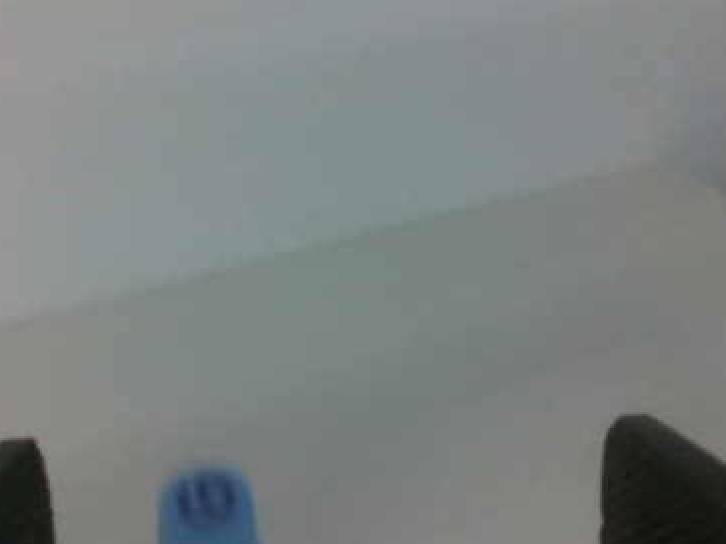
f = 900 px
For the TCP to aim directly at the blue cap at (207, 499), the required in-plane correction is 4 centimeters left and 11 centimeters down.
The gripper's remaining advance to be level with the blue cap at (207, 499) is 16 centimeters.
